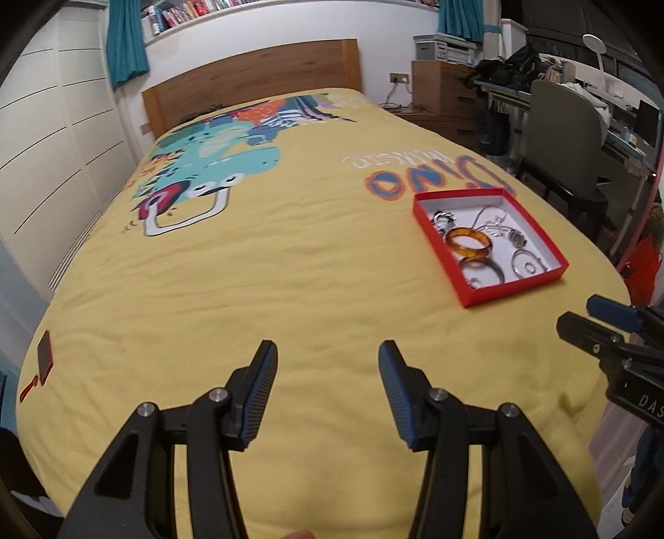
### What's the z-distance of point 406,164 from the camera?
a) 1.045 m
b) 0.547 m
c) 1.998 m
b)

### Is point 181,95 in front of point 365,327, as seen from the camera?
a) No
b) Yes
a)

### What distance is point 121,377 from the camera at?
a) 1.199 m
b) 0.254 m
c) 0.117 m
d) 0.552 m
b)

### So how far is point 174,200 from point 364,337?
a) 0.608 m
b) 1.133 m
a)

### Which of point 174,200 and point 296,132 is at the greater distance from the camera?
a) point 174,200
b) point 296,132
b)

